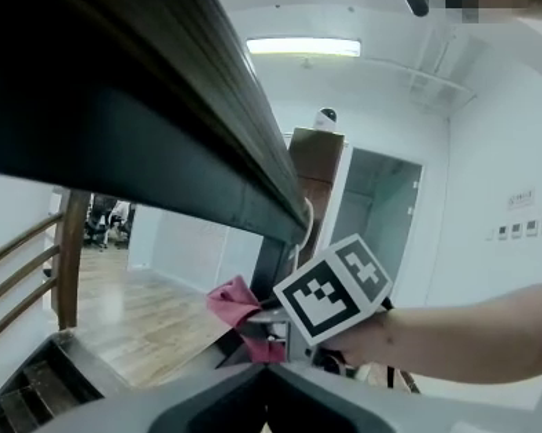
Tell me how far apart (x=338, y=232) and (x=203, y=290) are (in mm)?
1858

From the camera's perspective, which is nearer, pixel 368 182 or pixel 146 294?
pixel 146 294

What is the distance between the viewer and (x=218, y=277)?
252.8cm

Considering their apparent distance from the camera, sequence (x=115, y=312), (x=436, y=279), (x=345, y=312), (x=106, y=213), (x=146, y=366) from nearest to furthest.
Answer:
(x=345, y=312) < (x=146, y=366) < (x=115, y=312) < (x=436, y=279) < (x=106, y=213)

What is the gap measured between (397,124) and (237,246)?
2442mm

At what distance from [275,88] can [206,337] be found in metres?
3.055

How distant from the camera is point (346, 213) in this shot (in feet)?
7.835

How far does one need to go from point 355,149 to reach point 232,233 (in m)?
1.795

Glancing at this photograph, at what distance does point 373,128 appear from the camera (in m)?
2.368

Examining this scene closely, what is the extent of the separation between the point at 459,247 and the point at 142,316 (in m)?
3.148

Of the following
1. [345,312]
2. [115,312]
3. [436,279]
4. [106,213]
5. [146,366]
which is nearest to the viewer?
[345,312]

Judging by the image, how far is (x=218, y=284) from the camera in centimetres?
250.9

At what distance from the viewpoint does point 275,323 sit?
7.82 inches

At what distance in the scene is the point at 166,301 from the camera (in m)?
1.873

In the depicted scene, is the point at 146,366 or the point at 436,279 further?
the point at 436,279

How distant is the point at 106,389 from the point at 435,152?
11.356 feet

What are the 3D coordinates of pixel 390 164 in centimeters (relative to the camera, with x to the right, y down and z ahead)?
(138.4, -65.0, 231.1)

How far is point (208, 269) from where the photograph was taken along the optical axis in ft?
8.439

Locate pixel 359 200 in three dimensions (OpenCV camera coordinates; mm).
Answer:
(1016, -208, 2369)

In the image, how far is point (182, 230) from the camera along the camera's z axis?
2761 millimetres

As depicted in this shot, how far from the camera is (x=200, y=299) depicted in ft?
7.278

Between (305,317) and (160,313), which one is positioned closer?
(305,317)

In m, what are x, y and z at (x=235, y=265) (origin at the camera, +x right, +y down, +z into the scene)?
(-0.447, 0.598, 2.511)
